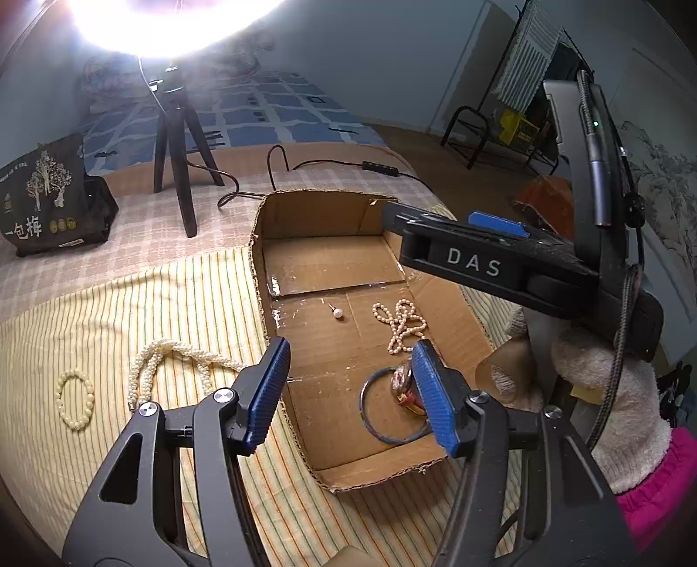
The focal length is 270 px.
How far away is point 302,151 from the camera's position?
47.2 cm

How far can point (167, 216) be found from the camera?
0.29 metres

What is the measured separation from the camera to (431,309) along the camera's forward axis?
276 millimetres

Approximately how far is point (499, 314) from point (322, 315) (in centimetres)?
24.0

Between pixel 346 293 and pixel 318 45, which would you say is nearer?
pixel 346 293

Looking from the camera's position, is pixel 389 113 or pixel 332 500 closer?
pixel 332 500

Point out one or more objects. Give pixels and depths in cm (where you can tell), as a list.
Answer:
- tangled pearl strand (401,325)
- cream bead bracelet (75,399)
- dark snack bag (48,196)
- shallow cardboard box (305,214): 29.2 cm
- thick pearl necklace (151,361)
- red-gold bangle (405,393)

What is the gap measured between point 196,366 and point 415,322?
0.22 metres

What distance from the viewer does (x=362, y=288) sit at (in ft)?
0.94

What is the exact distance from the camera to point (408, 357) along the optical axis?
0.814 ft

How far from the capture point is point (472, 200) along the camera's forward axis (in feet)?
4.34

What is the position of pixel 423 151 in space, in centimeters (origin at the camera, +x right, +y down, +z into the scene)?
(48.7, -80.8, 158.9)

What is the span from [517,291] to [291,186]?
0.36 m

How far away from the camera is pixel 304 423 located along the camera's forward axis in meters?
0.19

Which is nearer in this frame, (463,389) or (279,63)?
(463,389)

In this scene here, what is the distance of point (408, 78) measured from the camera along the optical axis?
1472mm

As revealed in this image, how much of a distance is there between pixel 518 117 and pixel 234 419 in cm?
229.4

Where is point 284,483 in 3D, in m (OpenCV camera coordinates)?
(-0.049, 0.159, 0.155)
